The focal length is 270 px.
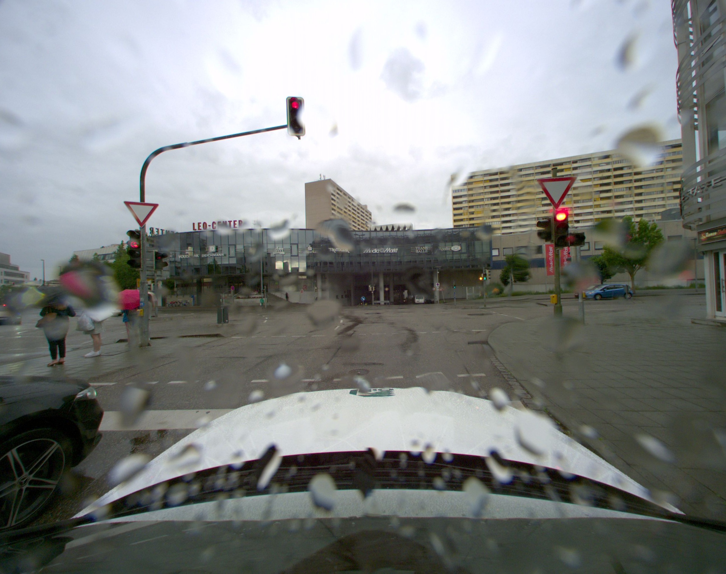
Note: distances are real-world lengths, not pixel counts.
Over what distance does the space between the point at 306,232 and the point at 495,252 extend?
35365mm

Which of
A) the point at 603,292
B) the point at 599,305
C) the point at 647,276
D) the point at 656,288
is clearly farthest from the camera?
the point at 647,276

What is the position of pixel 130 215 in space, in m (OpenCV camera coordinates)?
(-6.72, -1.96, 7.69)

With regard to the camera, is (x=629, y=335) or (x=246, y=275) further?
(x=246, y=275)

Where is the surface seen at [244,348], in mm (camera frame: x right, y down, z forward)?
(-3379, 1698, 7416)

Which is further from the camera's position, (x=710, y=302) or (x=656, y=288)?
(x=656, y=288)

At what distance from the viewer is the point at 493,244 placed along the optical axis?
51934 mm

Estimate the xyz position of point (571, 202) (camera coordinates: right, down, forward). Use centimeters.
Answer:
(454, -182, 607)

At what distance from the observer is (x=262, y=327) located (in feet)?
40.3

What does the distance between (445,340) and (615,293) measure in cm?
2760

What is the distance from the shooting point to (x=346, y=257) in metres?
46.1

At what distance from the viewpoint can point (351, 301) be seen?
60.2 m

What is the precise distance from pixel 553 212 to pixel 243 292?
147 feet

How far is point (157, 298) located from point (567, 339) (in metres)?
13.0

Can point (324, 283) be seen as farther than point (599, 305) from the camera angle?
Yes

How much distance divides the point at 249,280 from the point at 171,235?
42709mm

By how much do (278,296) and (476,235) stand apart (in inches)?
1403

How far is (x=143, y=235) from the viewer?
61.6 metres

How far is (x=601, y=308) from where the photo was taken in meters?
16.5

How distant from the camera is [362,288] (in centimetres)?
6827

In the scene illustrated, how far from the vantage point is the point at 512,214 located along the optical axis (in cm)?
667

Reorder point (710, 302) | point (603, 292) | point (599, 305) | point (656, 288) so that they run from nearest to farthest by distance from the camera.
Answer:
point (710, 302), point (599, 305), point (603, 292), point (656, 288)

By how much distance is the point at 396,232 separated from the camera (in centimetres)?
4742
